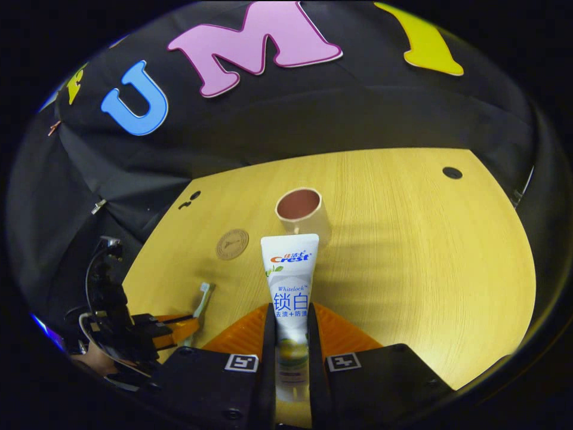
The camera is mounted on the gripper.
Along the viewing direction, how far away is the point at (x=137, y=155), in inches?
It's about 23.6 in away.
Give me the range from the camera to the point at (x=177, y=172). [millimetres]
713 mm from the camera.
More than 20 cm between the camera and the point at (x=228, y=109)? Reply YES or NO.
YES
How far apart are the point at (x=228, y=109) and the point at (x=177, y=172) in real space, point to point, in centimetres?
Just about 43.4 cm.
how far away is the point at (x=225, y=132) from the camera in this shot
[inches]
20.1 in from the camera.
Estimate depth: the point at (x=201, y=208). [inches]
I'd estimate 24.4 in.
